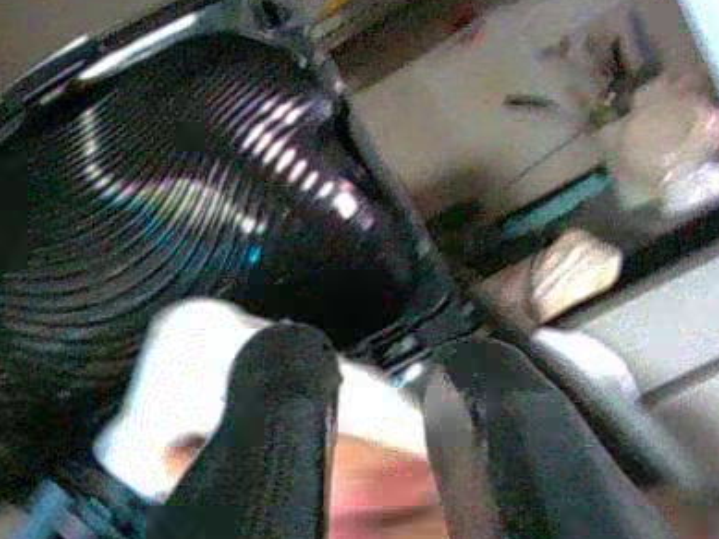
Could you estimate how far pixel column 655, row 183 is from the camera? I need it in cm. -> approx. 95.0 centimetres
Estimate depth: pixel column 71, row 85. I need it in cm. -> approx. 71.1 centimetres
Based on this photo, what's the distance between pixel column 305, row 530 and pixel column 73, row 248? I need it in cm. -> approx. 66.6 centimetres
Depth reading at pixel column 91, row 48? I need it in cm. -> approx. 71.4 centimetres
